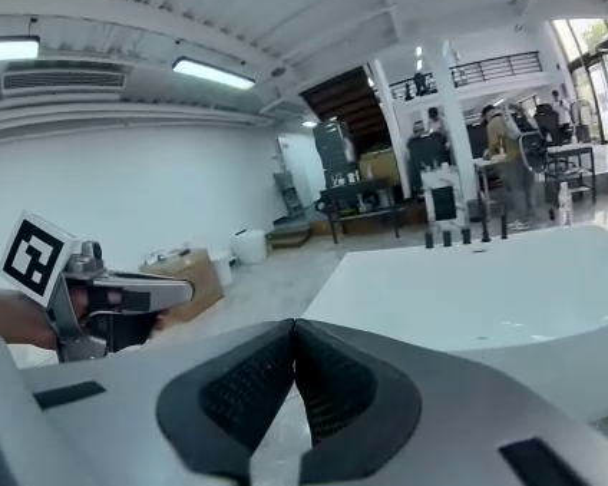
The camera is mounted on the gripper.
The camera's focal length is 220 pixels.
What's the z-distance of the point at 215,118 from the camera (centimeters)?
300.1 centimeters
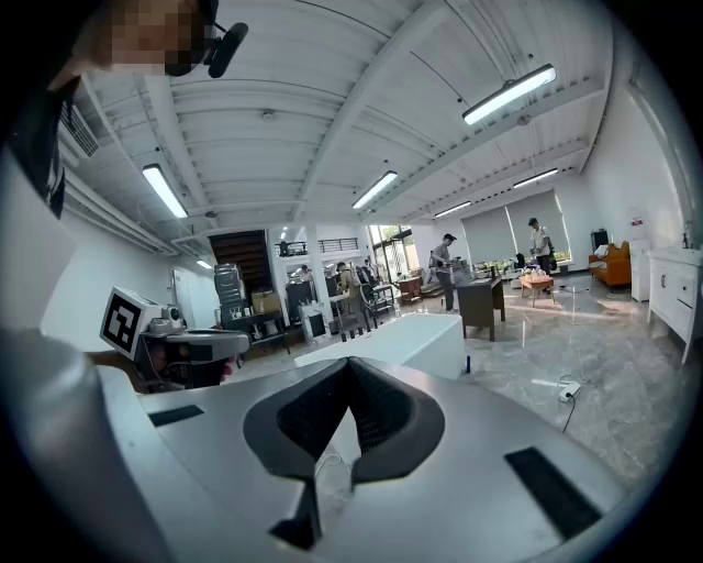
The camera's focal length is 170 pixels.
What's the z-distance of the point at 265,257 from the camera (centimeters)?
401.8 centimeters
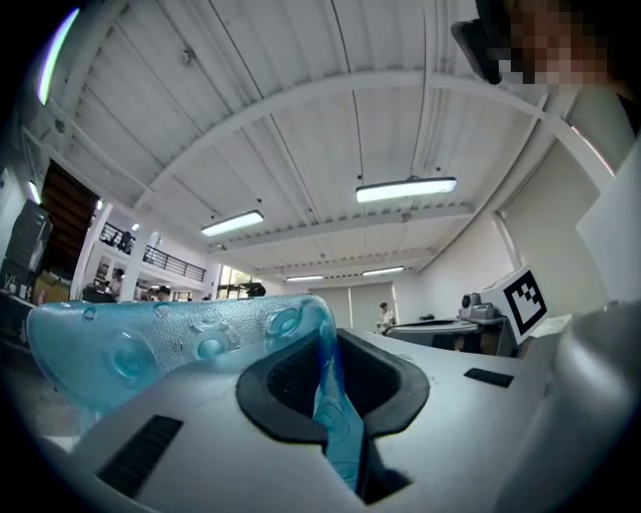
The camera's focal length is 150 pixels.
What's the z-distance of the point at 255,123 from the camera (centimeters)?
105.1 centimeters
